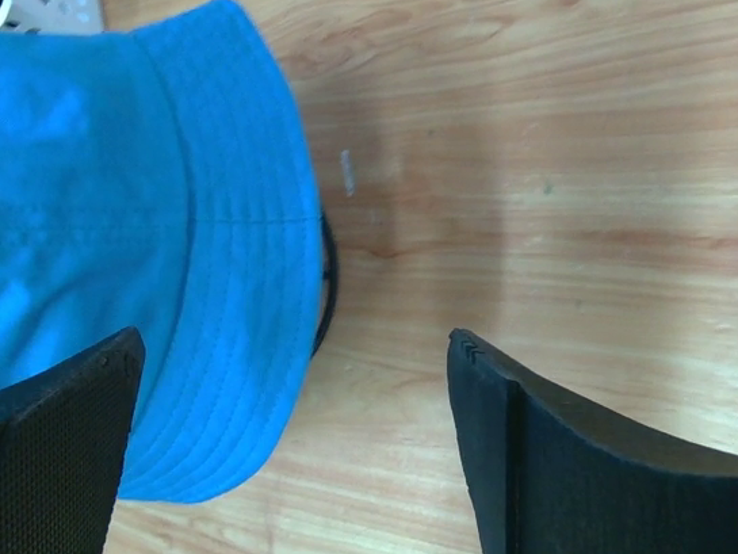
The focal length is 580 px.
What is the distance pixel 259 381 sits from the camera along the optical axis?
206 mm

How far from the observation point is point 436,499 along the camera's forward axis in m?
0.295

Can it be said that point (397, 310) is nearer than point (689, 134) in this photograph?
No

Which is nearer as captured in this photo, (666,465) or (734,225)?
(666,465)

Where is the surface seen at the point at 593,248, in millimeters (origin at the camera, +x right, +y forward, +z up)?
(98, 266, 13)

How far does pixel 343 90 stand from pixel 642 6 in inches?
5.90

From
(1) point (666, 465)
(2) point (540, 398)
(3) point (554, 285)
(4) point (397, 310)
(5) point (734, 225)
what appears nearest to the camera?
(1) point (666, 465)

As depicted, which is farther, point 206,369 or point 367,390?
point 367,390

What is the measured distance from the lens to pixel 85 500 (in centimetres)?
10.7

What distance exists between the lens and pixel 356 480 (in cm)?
31.5

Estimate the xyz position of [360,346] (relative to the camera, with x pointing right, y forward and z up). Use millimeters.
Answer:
(-5, 317, -37)

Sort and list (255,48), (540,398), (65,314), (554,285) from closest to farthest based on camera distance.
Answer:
(540,398) < (65,314) < (255,48) < (554,285)

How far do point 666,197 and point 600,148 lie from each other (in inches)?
1.36

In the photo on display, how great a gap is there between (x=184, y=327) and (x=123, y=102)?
2.99 inches

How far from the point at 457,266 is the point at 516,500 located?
200 millimetres

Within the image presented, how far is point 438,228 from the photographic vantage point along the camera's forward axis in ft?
0.982

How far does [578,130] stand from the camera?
10.65 inches

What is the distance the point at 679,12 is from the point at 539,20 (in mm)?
57

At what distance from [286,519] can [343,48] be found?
0.272 metres

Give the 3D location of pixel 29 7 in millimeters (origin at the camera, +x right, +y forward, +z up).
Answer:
(-221, 355, 175)

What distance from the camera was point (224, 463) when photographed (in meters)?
0.213

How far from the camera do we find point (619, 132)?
0.862 feet

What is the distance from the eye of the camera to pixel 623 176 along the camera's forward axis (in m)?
0.261
